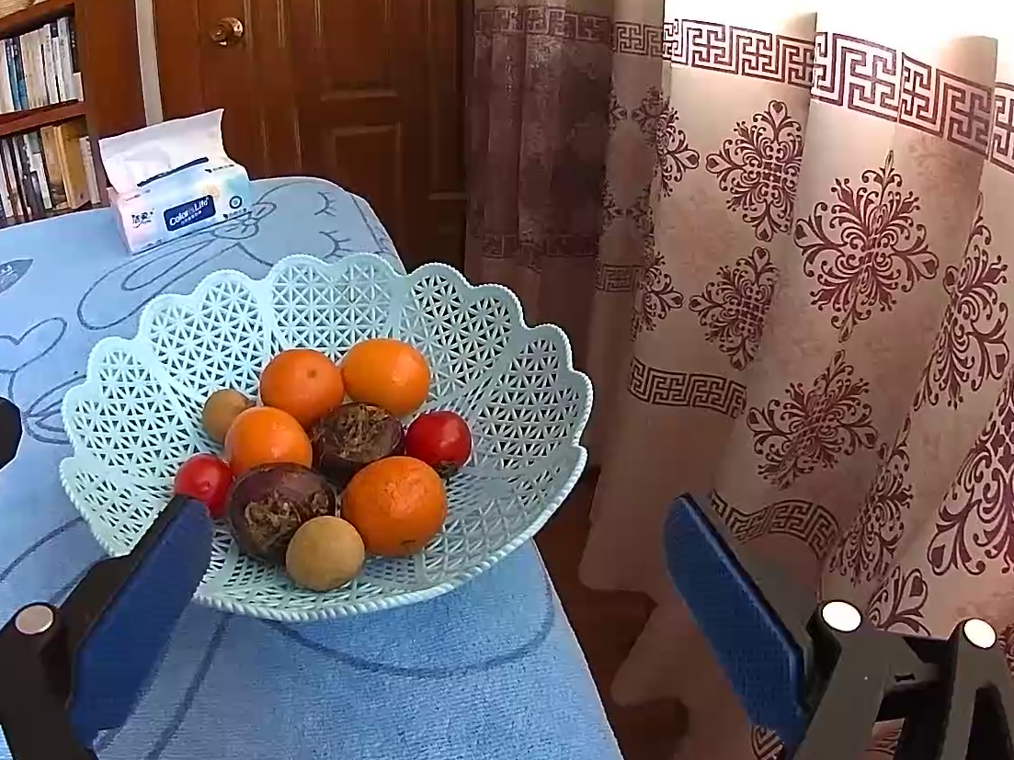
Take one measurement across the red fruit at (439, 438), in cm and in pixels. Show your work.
Physical span ≈ 2.9 cm
Endpoints: (412, 422), (469, 457)
Span in pixels = √((469 − 412)² + (457 − 422)²) = 67 px
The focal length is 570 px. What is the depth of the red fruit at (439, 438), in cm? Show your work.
Distance from the camera = focal length × physical span ÷ span in pixels = 570 × 2.9 ÷ 67 = 24.7 cm
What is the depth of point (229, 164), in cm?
48.5
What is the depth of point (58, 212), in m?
1.172
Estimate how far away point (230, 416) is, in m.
0.242
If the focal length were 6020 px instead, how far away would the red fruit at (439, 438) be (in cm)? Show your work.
Distance from the camera = focal length × physical span ÷ span in pixels = 6020 × 2.9 ÷ 67 = 260.6 cm
